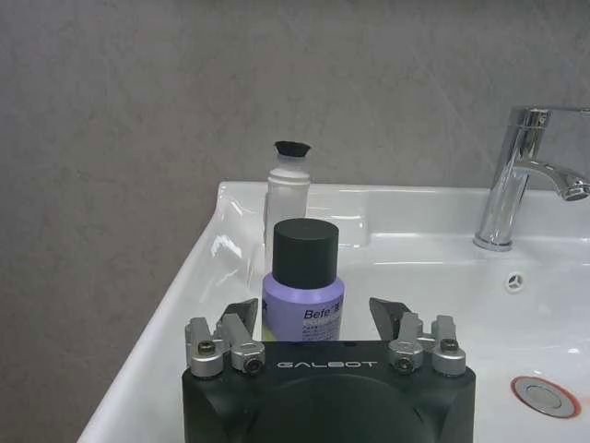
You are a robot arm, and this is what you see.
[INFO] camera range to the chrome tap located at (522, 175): 453 millimetres
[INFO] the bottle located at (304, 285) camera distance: 177 millimetres
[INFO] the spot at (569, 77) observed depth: 501 millimetres
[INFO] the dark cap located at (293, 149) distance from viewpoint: 317 millimetres
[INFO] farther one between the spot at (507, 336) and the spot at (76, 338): The spot at (76, 338)
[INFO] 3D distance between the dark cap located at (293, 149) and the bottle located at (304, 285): 170 millimetres
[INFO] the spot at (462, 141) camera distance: 523 millimetres
